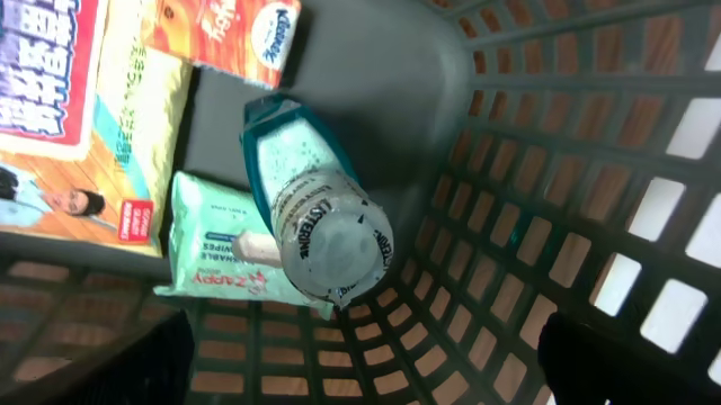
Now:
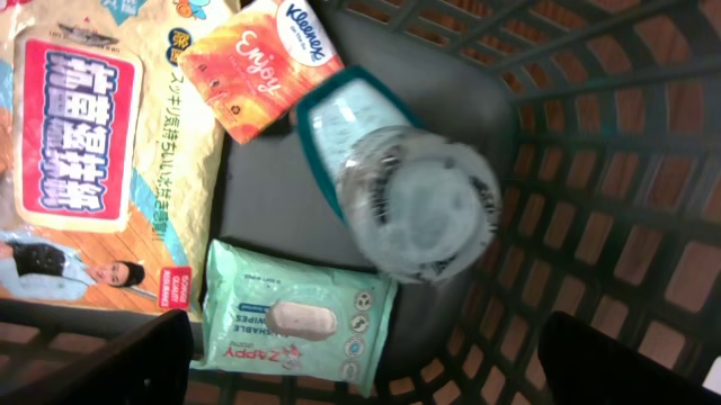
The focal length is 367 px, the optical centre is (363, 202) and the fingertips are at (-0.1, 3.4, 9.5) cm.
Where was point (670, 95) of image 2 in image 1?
[597, 40]
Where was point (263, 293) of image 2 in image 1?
[229, 222]
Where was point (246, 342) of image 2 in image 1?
[213, 268]
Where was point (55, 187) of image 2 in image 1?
[9, 106]
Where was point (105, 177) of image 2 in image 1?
[65, 101]
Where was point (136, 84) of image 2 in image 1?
[101, 7]
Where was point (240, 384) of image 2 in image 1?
[208, 308]
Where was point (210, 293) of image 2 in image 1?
[175, 222]
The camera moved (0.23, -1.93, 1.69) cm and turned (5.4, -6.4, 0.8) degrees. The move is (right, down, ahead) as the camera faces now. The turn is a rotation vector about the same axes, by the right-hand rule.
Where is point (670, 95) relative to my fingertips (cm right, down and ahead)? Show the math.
Match in image 1: (597, 40)
Lens distortion: small
Without the rotation = (597, 40) rotated by (-5.4, 6.4, -0.8) degrees = (646, 65)
Disparity in y = 65 - 95 = -30 px
Pixels from centre = 65 - 202 = -137 px
Depth = (focal length * move down - pixels from centre * move ahead) / disparity = (367 * (-1.93) - (-137) * 1.69) / (-30) = (-708.31 - (-231.53)) / (-30) = -476.78 / (-30) = 15.9 cm
Right of the camera ~ 13.5 cm
Down from the camera ~ -4.7 cm
From the fingertips = (right, down, depth) - fingertips = (13.5, -4.7, 15.9) - (-0.1, 3.4, 9.5) = (13.6, -8.1, 6.4) cm
Between the fingers? no
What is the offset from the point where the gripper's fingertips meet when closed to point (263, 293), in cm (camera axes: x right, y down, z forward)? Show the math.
Match in image 1: (229, 222)
Lens distortion: small
Without the rotation = (229, 222) rotated by (-5.4, 6.4, -0.8) degrees = (273, 257)
Disparity in y = 257 - 293 = -36 px
Pixels from centre = 257 - 202 = 55 px
Depth = (focal length * move down - pixels from centre * move ahead) / disparity = (367 * (-1.93) - 55 * 1.69) / (-36) = (-708.31 - 92.95) / (-36) = -801.26 / (-36) = 22.3 cm
Right of the camera = (x - centre x) * depth / focal length = (263 - 363) * 22.3 / 367 = -6.1 cm
Down from the camera = (y - centre y) * depth / focal length = (293 - 202) * 22.3 / 367 = 5.5 cm
From the fingertips = (right, down, depth) - fingertips = (-6.1, 5.5, 22.3) - (-0.1, 3.4, 9.5) = (-6.0, 2.1, 12.8) cm
Between the fingers? no
